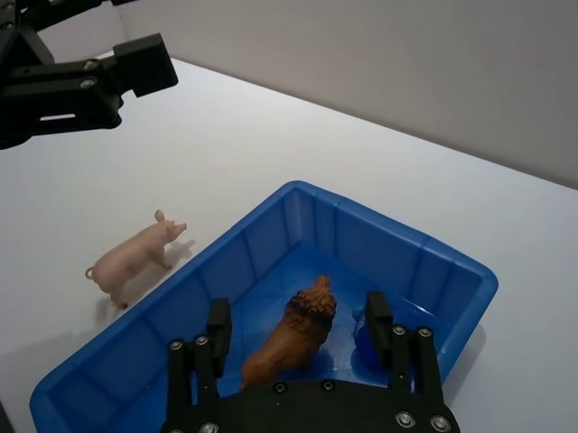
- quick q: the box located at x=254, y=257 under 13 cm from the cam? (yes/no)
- No.
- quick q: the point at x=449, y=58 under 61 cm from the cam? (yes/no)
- Yes.
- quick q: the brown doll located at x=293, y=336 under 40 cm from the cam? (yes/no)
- Yes.
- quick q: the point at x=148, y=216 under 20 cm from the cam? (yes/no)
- No.
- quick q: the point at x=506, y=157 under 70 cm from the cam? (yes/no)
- Yes.
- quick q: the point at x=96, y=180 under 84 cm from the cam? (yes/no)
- Yes.
